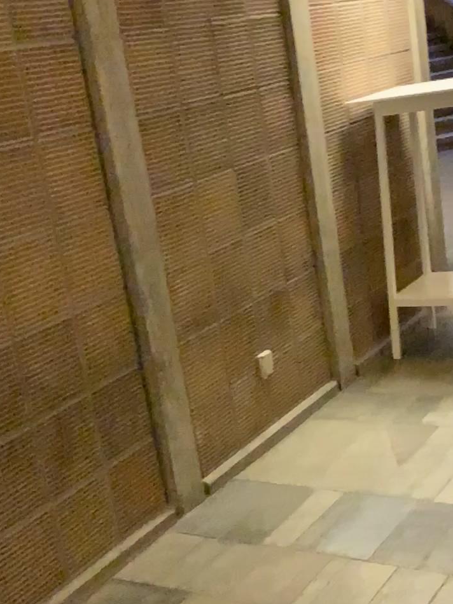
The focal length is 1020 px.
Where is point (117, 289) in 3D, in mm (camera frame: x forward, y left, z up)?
(3198, 342, 38)

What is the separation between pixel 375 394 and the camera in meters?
4.22

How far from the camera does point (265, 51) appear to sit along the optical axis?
12.9 ft

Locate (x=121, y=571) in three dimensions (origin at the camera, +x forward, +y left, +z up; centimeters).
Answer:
(309, 32, -83)

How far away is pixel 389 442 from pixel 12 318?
157cm

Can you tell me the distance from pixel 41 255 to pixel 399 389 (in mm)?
1896

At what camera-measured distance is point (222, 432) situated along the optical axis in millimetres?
3701

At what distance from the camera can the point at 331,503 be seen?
3320 mm

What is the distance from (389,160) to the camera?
4.91 m

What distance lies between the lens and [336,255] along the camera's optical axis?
4.35m

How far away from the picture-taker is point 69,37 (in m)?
2.99

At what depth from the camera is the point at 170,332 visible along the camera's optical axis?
339 cm

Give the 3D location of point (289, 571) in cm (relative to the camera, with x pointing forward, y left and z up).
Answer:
(294, -18, -79)

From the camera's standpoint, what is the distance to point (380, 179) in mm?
4776
